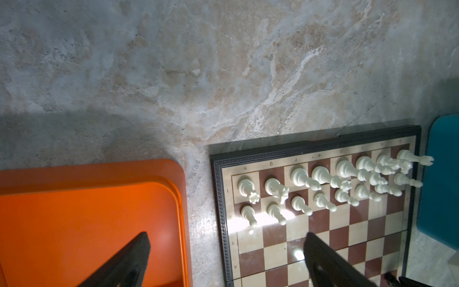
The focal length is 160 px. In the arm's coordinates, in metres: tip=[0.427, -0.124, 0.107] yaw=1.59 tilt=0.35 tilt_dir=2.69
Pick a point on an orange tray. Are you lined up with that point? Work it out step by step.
Orange tray: at (74, 211)
Spot straight below the gripper: (212, 185)
Error right in the image: about -0.140 m
Error up in the image: about -0.019 m
Image right, in the arm's axes = (cos(yaw), sin(yaw)) = (cos(1.59), sin(1.59)) = (-0.019, 1.000)
Image up, in the arm's axes = (-sin(yaw), cos(yaw)) = (-1.000, -0.019)
Move = error right * image right + error up * image up = -0.140 * (-0.019, 1.000) + (-0.019) * (-1.000, -0.019) = (0.022, -0.140) m
New position = tip + move = (0.427, -0.124) + (0.022, -0.140) = (0.449, -0.264) m
Distance to move = sqrt(0.022^2 + (-0.140)^2) = 0.142 m
Lined up (within 0.02 m)? 0.142 >= 0.02, so no
